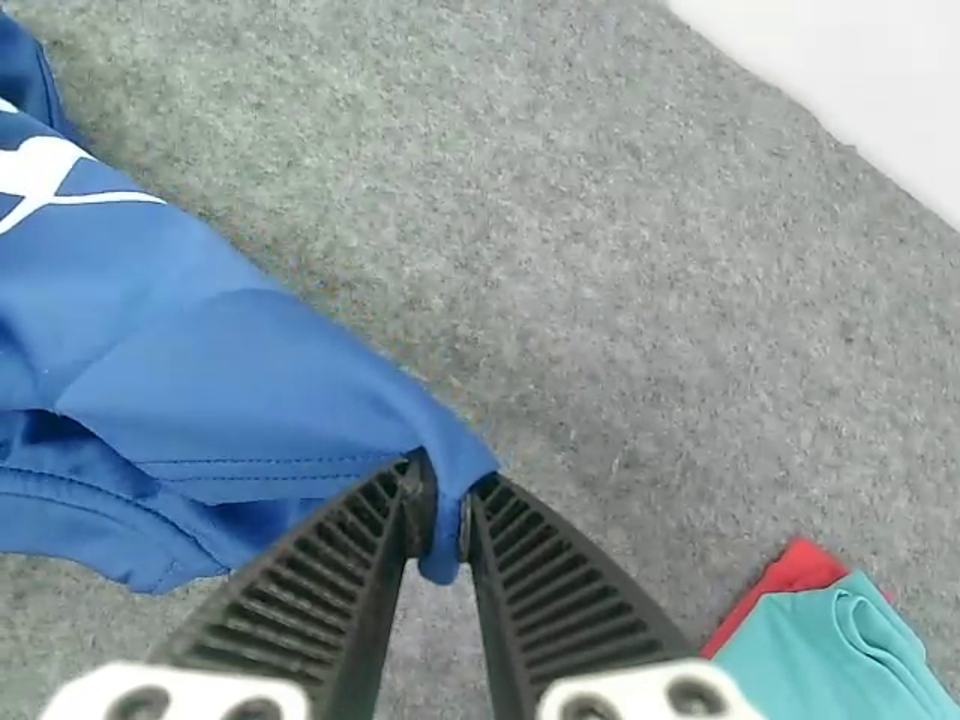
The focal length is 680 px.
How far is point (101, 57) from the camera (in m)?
0.300
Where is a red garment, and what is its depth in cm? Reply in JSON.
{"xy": [804, 566], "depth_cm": 32.2}
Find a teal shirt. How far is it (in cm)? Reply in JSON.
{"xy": [828, 653], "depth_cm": 27.7}
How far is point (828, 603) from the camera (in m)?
0.276
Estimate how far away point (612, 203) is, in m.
0.348
